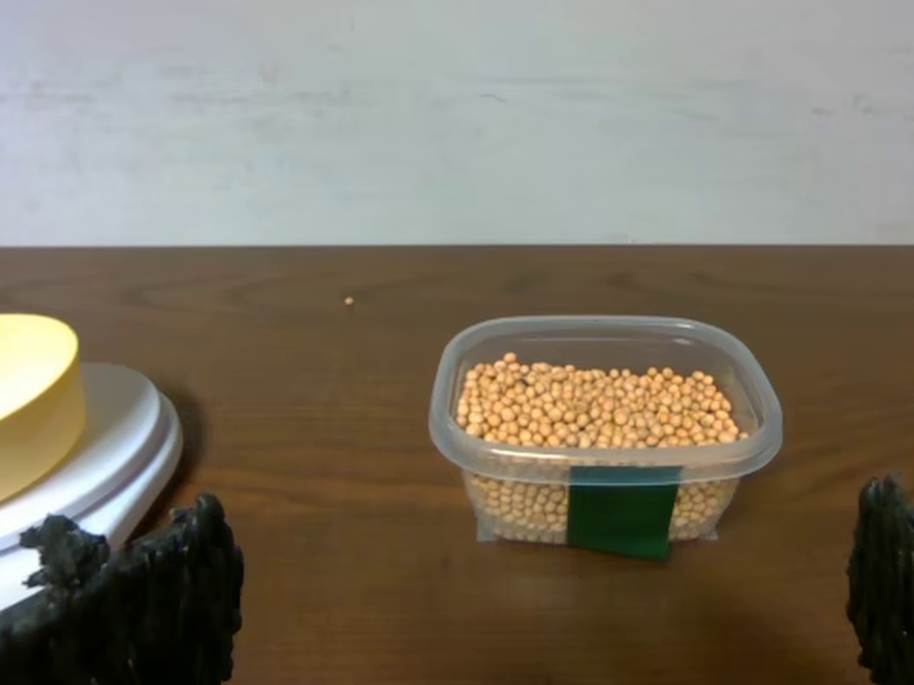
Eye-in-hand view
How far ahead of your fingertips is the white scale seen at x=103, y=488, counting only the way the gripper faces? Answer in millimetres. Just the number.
159
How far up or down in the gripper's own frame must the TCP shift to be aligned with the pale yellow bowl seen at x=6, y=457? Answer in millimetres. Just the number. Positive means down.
82
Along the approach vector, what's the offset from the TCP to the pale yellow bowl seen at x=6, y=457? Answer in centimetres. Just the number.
14.1
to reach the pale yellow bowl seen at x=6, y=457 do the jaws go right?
No
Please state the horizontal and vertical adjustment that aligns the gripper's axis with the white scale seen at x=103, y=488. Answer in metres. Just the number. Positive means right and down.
-0.201, 0.112
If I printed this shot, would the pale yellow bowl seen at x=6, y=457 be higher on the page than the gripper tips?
Yes
